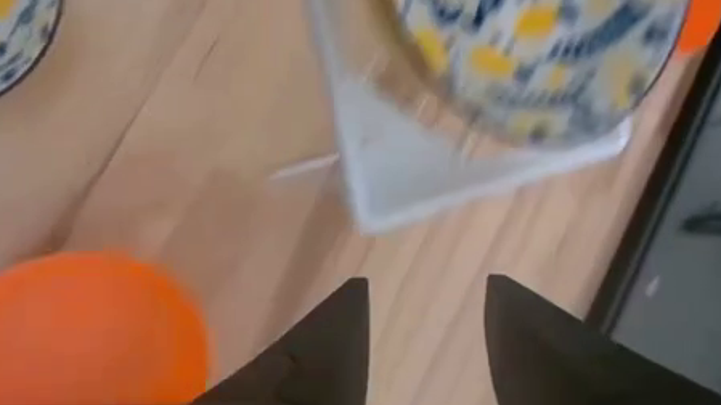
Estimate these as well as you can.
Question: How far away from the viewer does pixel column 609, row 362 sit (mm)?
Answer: 68 mm.

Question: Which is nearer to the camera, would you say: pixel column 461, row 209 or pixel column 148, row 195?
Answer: Pixel column 148, row 195 sits closer.

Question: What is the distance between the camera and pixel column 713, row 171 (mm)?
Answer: I'd estimate 1907 mm.

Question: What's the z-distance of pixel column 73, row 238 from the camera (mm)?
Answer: Roughly 278 mm.

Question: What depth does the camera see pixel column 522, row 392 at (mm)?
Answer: It's roughly 83 mm from the lens.

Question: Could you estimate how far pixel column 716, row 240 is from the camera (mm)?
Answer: The camera is 1954 mm from pixel column 716, row 240.

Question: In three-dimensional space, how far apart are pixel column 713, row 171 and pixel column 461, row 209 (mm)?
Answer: The distance is about 1984 mm.

